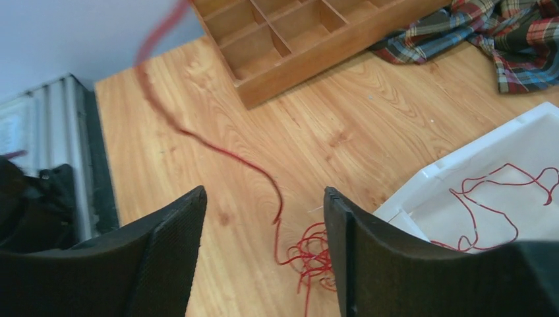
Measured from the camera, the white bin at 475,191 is 30 cm away.
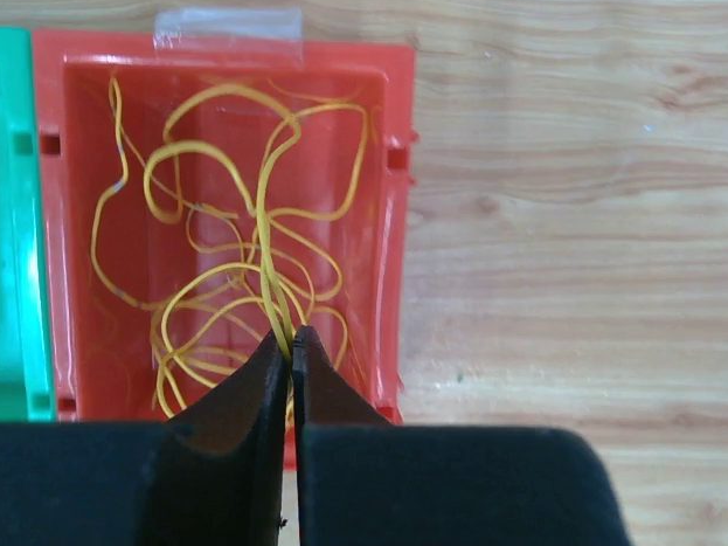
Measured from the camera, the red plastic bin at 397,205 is 17 cm away.
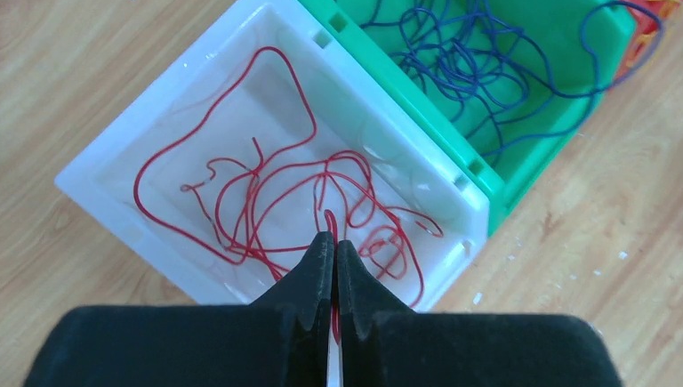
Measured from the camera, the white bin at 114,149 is 15 cm away.
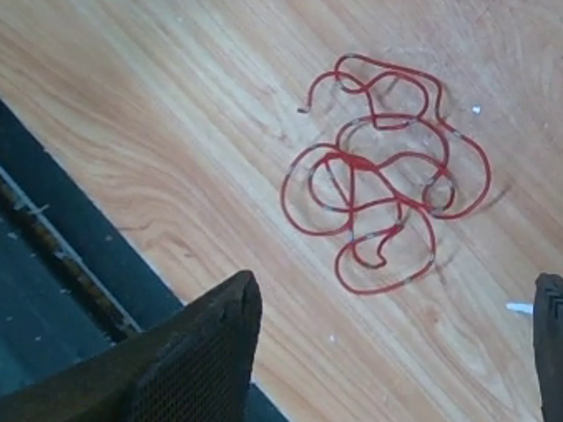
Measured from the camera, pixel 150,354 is 10 cm away.
